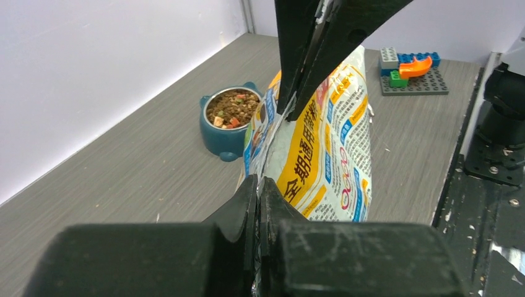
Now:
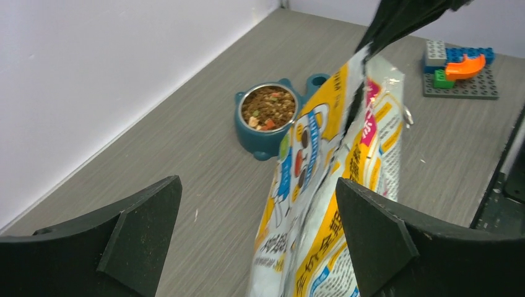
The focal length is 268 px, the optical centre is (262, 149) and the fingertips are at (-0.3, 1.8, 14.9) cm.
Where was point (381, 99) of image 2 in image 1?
[343, 70]
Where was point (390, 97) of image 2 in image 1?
[352, 68]
